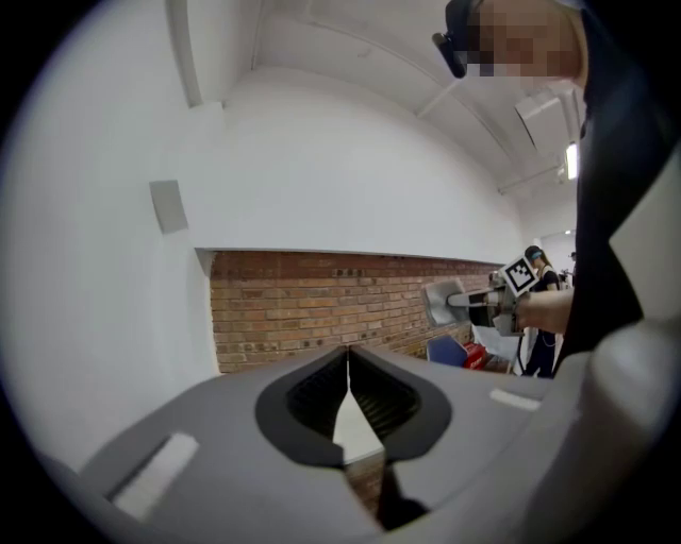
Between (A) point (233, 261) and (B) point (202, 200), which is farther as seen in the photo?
(A) point (233, 261)

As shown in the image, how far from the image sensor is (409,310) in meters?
1.128

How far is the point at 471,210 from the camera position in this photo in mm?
1402

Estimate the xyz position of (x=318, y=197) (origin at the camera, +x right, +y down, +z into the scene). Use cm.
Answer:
(-11.8, -39.7, 79.8)

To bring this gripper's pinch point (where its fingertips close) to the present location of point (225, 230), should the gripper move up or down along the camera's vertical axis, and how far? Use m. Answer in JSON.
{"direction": "up", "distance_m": 0.245}

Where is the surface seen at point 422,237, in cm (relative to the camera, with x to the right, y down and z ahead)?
(57.7, -24.4, 104.5)

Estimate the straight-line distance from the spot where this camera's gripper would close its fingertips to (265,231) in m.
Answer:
0.727

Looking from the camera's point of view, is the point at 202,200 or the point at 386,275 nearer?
the point at 202,200

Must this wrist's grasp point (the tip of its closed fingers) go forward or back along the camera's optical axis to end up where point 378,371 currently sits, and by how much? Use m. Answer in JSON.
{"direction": "back", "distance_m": 0.032}

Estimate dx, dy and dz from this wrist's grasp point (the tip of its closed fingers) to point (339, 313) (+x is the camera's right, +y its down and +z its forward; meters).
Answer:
(-0.014, 0.199, 0.831)

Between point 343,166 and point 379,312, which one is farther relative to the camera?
point 379,312

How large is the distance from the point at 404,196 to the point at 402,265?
0.500 meters

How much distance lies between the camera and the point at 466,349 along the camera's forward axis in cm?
126.0

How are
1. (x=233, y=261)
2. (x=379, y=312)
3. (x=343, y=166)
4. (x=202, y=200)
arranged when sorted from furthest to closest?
(x=379, y=312) > (x=343, y=166) > (x=233, y=261) > (x=202, y=200)

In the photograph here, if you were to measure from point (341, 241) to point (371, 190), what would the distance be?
16.14 inches

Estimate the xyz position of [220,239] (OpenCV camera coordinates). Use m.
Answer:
(-0.541, -0.147, 0.618)

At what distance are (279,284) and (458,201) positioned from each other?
1.739 metres

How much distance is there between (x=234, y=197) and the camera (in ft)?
2.119

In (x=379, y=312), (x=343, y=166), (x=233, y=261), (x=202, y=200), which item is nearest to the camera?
(x=202, y=200)

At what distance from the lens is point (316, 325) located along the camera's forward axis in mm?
887

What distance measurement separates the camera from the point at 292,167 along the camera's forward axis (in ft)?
2.486

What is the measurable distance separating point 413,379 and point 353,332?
958mm

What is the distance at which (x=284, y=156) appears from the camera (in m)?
0.745

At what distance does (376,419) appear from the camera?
3.00 inches

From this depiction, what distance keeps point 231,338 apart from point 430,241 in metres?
1.405

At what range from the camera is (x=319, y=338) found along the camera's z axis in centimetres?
88.5

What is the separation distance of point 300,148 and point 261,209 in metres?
0.458
